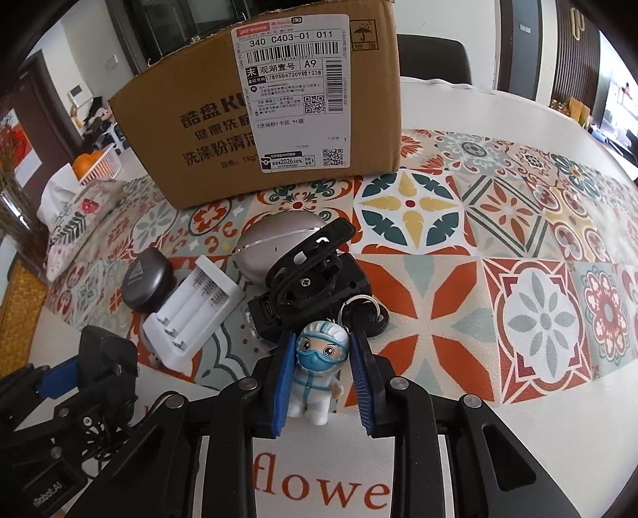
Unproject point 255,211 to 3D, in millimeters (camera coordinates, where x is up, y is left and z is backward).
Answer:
(55, 59, -207)

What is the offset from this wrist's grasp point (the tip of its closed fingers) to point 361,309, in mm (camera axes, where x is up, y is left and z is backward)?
(18, -20, -2)

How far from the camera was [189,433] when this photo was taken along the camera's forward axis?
0.059 metres

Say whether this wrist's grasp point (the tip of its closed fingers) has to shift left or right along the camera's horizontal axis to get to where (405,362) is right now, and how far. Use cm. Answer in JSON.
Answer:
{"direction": "right", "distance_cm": 4.4}

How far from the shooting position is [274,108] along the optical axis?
14.4 centimetres

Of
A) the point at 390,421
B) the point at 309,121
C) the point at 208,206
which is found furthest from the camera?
the point at 208,206

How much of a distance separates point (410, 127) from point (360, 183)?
0.450 ft

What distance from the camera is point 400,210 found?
0.589ft

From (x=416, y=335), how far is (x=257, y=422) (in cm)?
9.7

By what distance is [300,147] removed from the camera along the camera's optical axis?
0.573ft

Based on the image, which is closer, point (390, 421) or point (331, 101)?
point (390, 421)

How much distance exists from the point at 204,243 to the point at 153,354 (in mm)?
104

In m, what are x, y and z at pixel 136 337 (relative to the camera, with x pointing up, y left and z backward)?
(-0.053, 0.157, -0.160)

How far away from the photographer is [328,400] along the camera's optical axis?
113 millimetres

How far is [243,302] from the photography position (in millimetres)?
161

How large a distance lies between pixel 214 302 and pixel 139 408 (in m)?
0.109

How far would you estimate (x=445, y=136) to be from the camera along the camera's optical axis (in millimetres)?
233

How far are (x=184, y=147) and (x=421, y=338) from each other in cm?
22.7

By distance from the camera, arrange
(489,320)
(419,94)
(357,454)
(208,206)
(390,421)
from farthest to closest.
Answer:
(419,94)
(208,206)
(489,320)
(357,454)
(390,421)

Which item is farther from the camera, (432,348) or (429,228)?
(429,228)

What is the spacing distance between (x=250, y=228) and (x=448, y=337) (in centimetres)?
14.2

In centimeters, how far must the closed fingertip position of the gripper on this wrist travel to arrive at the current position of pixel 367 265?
5.8

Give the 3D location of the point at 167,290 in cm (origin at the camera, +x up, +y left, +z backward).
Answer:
(-1.3, 12.4, -16.8)

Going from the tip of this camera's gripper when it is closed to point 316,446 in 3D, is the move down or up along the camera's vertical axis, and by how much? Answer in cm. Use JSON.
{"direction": "down", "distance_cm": 5.4}

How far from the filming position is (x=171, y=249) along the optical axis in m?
0.207

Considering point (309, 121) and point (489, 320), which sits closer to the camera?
point (489, 320)

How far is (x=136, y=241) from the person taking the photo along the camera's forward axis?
231 millimetres
